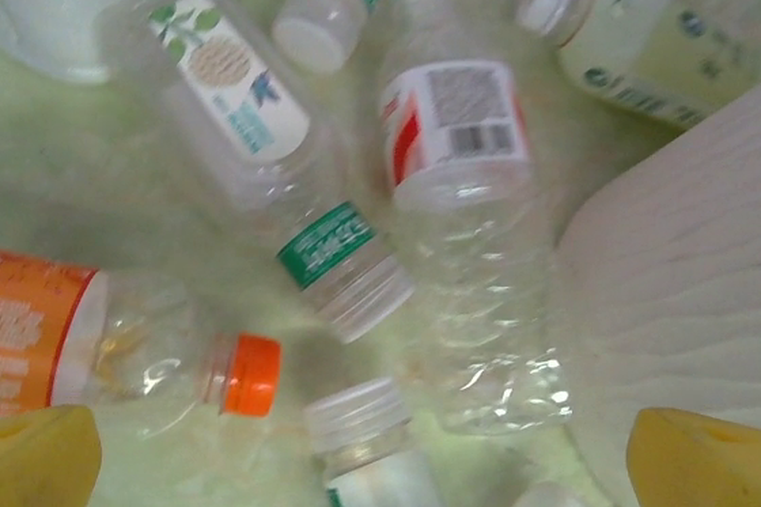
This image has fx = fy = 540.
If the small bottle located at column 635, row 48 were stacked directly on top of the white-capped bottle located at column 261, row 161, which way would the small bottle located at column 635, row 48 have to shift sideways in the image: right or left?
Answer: left
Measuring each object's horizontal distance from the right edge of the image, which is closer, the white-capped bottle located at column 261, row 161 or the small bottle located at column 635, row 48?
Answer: the small bottle
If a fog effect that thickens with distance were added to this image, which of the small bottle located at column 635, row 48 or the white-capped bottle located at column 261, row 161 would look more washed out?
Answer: the small bottle
